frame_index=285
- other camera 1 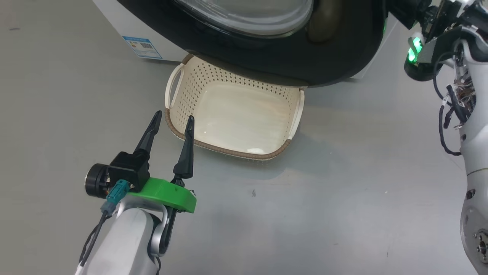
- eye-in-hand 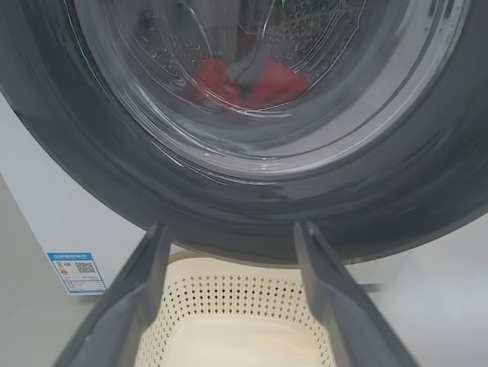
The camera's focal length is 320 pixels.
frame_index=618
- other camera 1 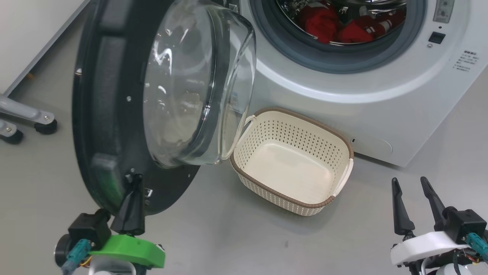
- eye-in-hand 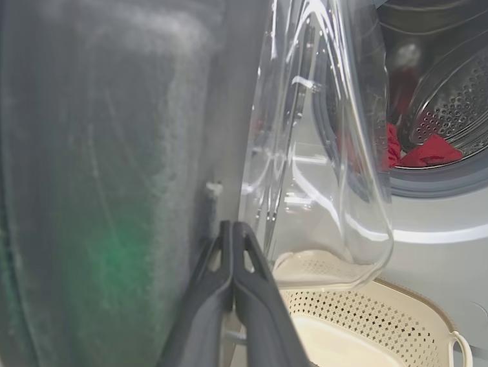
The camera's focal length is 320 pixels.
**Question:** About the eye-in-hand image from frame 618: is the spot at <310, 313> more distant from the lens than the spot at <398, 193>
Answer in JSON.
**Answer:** {"value": true}

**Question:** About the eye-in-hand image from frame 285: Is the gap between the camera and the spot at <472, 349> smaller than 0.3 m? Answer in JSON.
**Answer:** {"value": false}

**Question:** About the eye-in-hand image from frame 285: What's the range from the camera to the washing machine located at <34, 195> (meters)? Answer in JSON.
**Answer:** {"value_m": 0.386}

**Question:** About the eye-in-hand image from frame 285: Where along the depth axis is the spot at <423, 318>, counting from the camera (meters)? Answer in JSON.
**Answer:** {"value_m": 0.589}

